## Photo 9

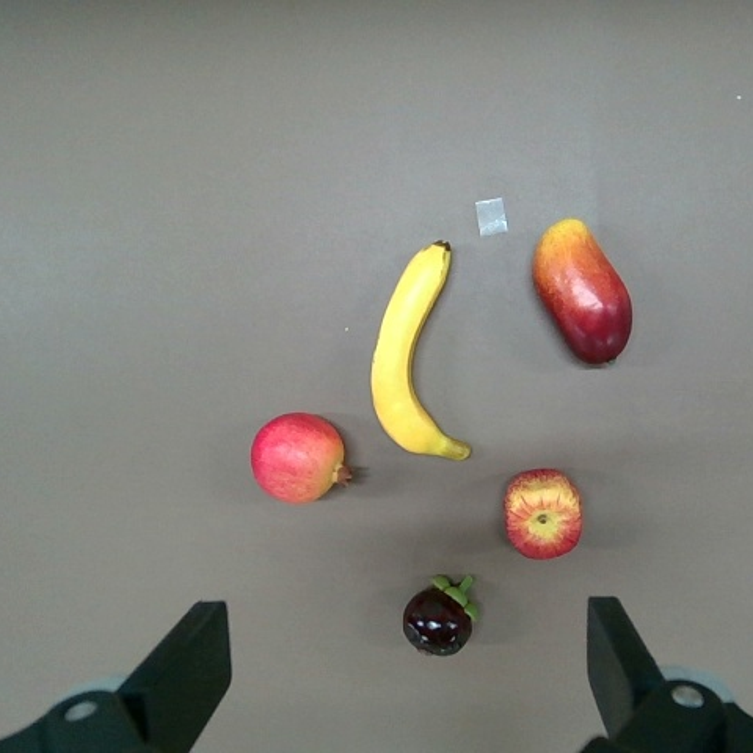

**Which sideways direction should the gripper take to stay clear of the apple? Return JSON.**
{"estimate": "left"}

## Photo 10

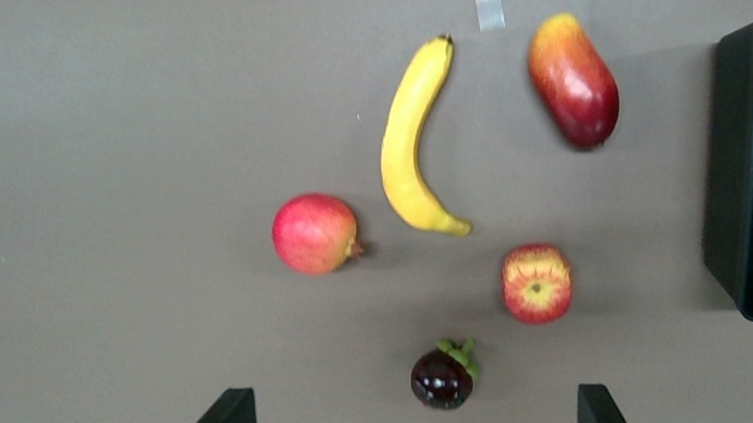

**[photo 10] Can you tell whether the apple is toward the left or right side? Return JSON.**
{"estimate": "right"}

